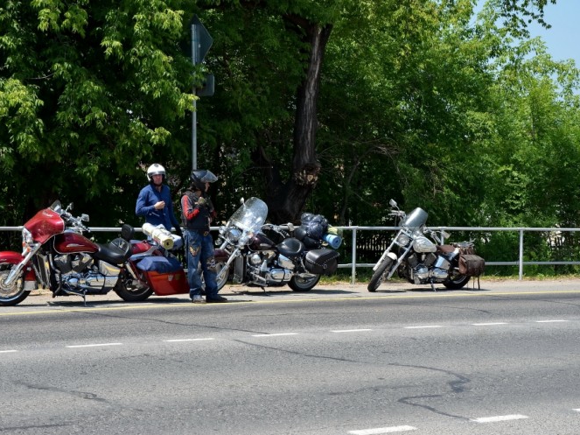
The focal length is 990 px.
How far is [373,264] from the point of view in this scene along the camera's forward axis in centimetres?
1965

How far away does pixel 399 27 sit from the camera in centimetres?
2641

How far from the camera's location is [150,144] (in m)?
18.5

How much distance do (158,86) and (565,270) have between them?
504 inches

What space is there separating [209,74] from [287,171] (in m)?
6.66

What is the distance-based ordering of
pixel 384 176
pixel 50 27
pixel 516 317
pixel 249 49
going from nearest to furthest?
pixel 516 317 → pixel 50 27 → pixel 249 49 → pixel 384 176

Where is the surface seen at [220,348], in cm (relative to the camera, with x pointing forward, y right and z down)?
(1022, -71, 135)

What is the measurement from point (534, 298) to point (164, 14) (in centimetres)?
797

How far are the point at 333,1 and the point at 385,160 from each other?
599 centimetres

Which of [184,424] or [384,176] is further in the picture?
[384,176]

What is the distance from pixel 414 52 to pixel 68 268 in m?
16.6

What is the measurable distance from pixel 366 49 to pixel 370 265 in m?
9.08

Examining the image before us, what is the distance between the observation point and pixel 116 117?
1798 cm

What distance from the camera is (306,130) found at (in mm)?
23530

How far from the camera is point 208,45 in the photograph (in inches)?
738

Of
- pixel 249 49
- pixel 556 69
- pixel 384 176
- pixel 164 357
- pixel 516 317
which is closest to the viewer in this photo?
pixel 164 357

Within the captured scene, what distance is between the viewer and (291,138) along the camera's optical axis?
84.0 feet

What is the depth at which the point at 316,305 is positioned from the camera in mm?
14655

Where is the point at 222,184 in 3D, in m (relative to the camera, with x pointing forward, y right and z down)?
(24.73, -1.68, -0.83)

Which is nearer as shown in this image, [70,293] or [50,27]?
[70,293]

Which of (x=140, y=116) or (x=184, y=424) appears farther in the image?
(x=140, y=116)

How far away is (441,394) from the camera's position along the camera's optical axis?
8.09 meters

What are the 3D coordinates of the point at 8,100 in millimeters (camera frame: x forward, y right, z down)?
(16487, -4679, -1947)
